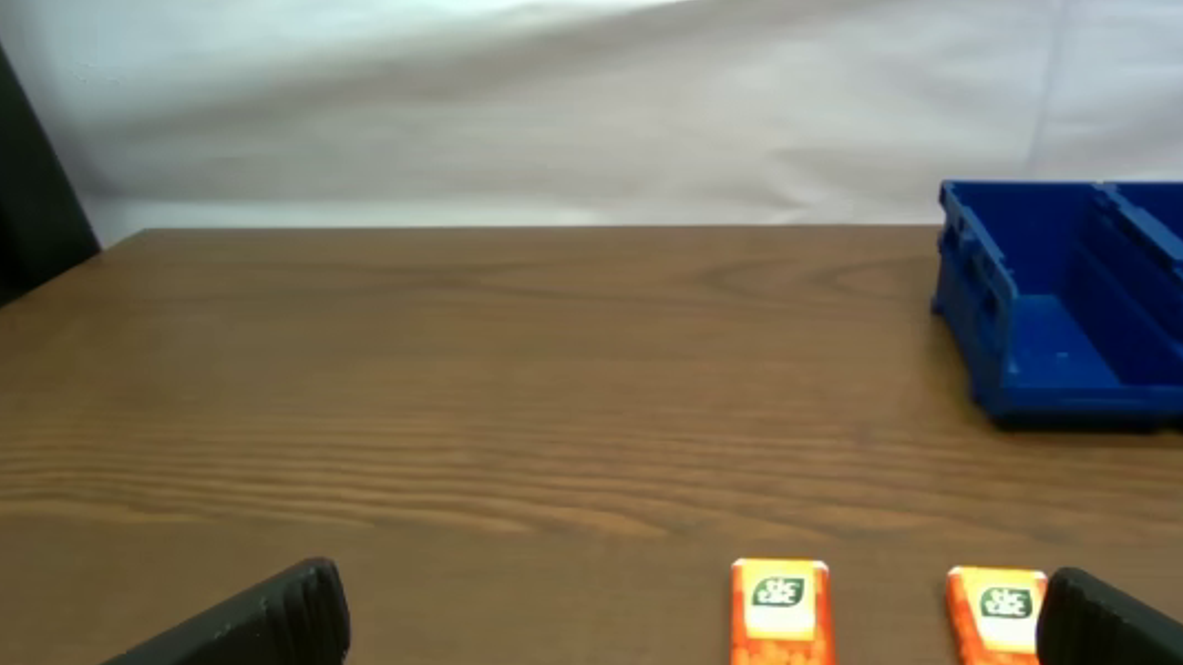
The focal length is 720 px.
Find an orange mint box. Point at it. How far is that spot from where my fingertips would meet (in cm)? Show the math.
Where the fingertips would meet: at (679, 611), depth ≈ 9.6 cm
Orange mint box: at (785, 652), depth ≈ 25.7 cm
Forward = object depth - fingertip depth = 25.7 - 9.6 = 16.1 cm
Right of the fingertips ≈ 3.8 cm
Down from the fingertips ≈ 7.5 cm
Total distance = sqrt(forward^2 + right^2 + down^2) = sqrt(16.1^2 + 3.8^2 + 7.5^2) = 18.2 cm
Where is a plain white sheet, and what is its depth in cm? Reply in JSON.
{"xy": [278, 85], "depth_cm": 59.4}
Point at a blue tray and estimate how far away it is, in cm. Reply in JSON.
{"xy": [1153, 302], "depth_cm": 37.7}
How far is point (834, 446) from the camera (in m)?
0.371
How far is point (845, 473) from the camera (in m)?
0.353
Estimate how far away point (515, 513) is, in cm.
33.9
